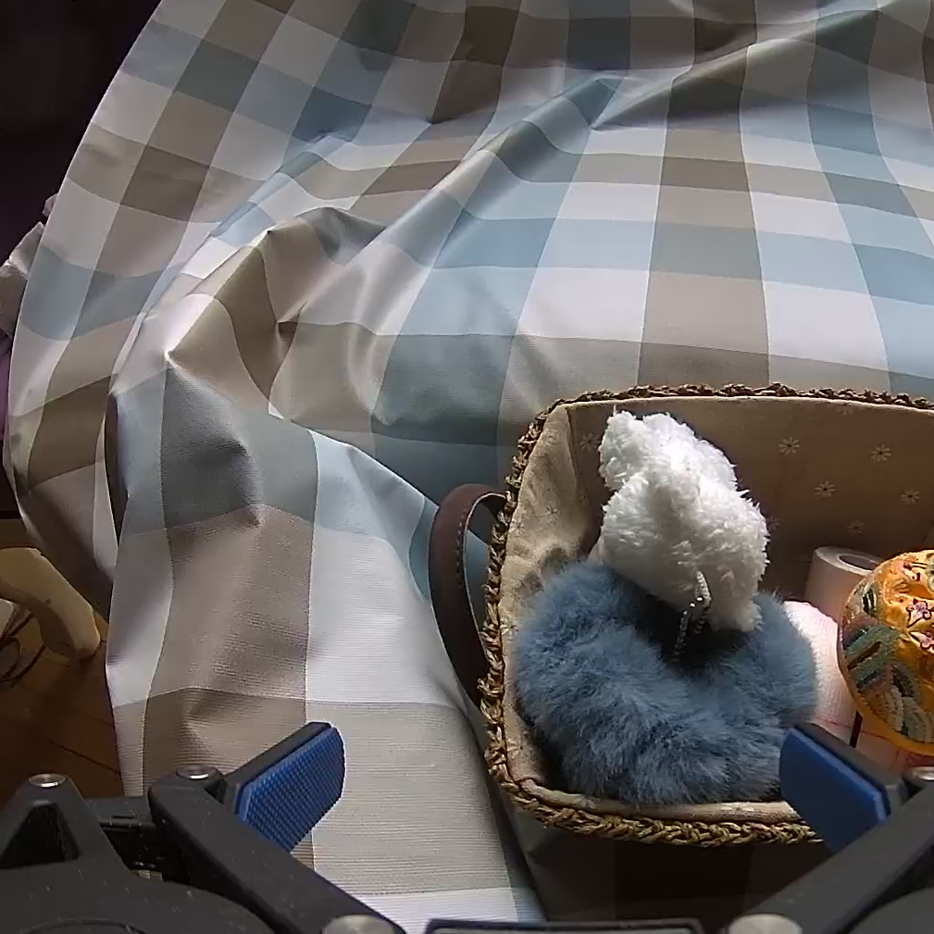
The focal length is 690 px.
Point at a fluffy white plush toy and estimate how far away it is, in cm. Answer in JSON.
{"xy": [678, 519], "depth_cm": 20.6}
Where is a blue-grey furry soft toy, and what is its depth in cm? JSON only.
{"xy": [638, 724], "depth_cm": 19.6}
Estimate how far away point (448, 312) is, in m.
0.342
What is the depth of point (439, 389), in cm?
32.1
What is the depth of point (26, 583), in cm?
56.5
